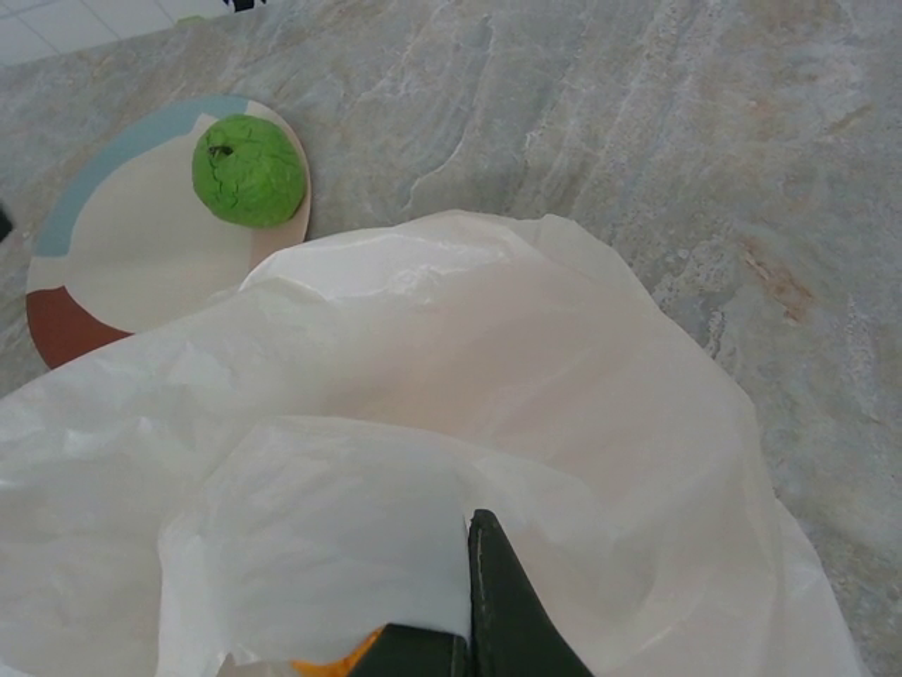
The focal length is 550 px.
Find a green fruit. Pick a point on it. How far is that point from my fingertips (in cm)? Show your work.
Where the fingertips would meet: at (468, 540), depth ≈ 9.5 cm
Green fruit: at (248, 179), depth ≈ 33.9 cm
Ahead = object depth − fingertip depth = 33.9 − 9.5 = 24.4 cm
Right of the fingertips ≈ -13.0 cm
Down from the fingertips ≈ -13.3 cm
Total distance = √(ahead² + right² + down²) = √(24.4² + (-13.0)² + (-13.3)²) = 30.7 cm
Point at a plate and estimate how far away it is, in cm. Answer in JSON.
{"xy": [133, 254], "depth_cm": 42.3}
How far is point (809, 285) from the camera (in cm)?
28.6
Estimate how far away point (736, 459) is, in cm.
21.3
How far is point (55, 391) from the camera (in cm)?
20.5
